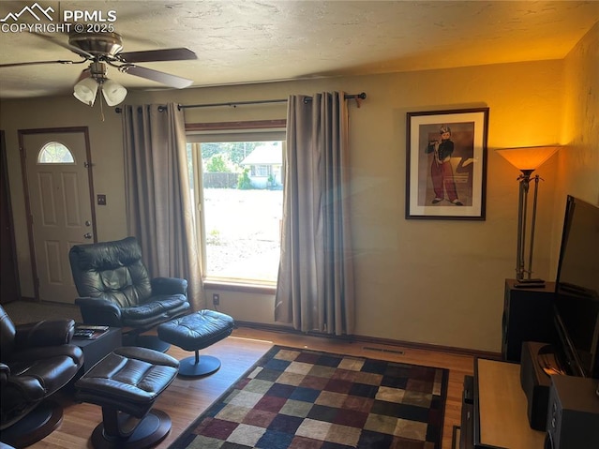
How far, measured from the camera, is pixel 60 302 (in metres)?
4.86

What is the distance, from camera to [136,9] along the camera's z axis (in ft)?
6.49

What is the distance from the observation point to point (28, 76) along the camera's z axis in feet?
11.2

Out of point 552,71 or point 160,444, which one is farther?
point 552,71

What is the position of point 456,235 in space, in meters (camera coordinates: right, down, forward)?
(1.27, 0.09, 3.40)

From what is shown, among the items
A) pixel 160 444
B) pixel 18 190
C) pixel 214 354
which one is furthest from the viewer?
pixel 18 190

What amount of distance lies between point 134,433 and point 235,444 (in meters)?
0.61

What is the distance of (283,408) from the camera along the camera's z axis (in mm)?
2750

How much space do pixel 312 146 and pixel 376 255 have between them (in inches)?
42.7

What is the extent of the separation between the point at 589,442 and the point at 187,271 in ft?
11.5

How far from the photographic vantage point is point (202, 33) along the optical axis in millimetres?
2363

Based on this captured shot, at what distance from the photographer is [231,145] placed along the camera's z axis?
161 inches

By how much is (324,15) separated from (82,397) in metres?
2.39

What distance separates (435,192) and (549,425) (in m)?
2.24

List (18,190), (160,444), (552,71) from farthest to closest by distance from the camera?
(18,190), (552,71), (160,444)

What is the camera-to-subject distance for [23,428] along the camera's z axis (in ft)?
8.34

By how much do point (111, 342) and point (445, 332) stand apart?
2659 mm

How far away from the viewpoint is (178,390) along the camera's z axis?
9.80ft

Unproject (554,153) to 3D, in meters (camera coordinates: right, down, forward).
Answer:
(1.73, -0.48, 2.85)

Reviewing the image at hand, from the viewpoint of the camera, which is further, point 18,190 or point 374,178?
point 18,190

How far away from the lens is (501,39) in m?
2.54

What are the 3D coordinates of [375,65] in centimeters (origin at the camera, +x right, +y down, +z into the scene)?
(57, -120, 318)

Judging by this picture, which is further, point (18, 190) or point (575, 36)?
point (18, 190)
